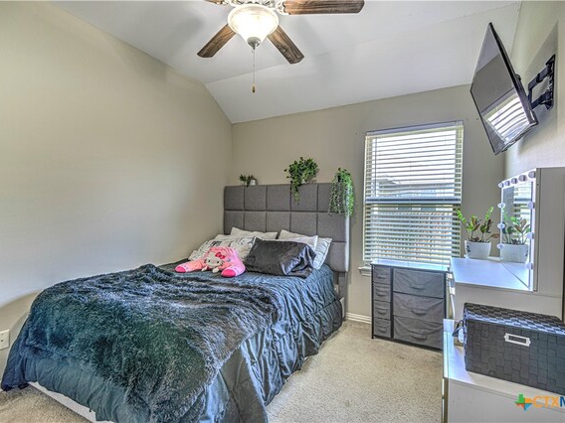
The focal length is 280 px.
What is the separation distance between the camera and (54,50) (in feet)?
7.38

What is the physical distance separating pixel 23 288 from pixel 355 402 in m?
2.52

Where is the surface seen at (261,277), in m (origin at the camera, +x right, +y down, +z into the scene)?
(-0.19, 0.60, 2.57)

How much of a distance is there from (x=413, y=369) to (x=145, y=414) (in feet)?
6.60

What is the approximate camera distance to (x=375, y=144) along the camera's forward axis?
3.26 m

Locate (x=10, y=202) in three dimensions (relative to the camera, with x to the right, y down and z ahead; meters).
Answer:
(-1.94, -0.07, 2.03)

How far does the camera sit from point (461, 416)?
120cm

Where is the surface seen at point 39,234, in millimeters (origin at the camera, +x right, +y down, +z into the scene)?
(-1857, 179, 2170)

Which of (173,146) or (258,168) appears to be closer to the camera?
(173,146)

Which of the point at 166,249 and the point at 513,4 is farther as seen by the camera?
the point at 166,249

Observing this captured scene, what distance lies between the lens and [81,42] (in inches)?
95.0

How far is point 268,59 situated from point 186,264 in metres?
2.28

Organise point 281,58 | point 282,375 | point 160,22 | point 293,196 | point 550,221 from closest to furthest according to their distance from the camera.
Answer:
point 550,221
point 282,375
point 160,22
point 281,58
point 293,196

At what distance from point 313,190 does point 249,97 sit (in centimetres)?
148

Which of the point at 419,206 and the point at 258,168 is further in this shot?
the point at 258,168

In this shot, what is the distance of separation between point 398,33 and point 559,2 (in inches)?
49.7

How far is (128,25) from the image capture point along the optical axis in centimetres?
251

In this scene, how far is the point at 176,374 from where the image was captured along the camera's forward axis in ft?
4.18

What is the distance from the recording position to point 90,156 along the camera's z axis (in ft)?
8.15

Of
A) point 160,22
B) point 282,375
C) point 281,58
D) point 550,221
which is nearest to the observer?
point 550,221

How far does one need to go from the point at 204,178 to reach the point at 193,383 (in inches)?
109

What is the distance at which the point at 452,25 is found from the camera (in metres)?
2.37

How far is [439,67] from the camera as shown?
272cm
